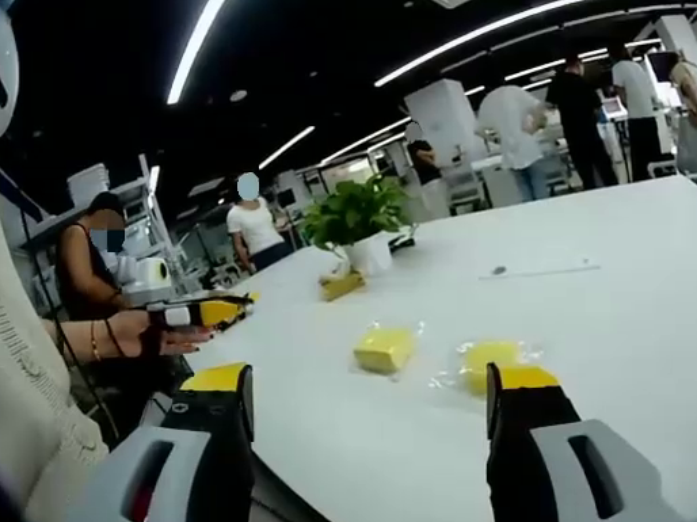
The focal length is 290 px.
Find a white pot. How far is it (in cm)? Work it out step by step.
Location: (369, 256)
Edge pixels: (352, 263), (389, 249)
Apparent size = √((389 - 352)² + (263 - 249)²) = 40 px
Physical size ≈ 13.3 cm
Depth = focal length × physical size / apparent size = 290 × 13.3 / 40 = 96.4 cm
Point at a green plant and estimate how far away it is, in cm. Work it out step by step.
Location: (357, 212)
Edge pixels: (304, 226), (404, 195)
Apparent size = √((404 - 304)² + (226 - 195)²) = 105 px
Physical size ≈ 35.0 cm
Depth = focal length × physical size / apparent size = 290 × 35.0 / 105 = 96.7 cm
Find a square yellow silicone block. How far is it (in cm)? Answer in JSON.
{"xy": [384, 349], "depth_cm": 44.6}
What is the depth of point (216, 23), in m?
1.615
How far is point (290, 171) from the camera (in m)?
5.599
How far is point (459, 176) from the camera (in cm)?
349.9
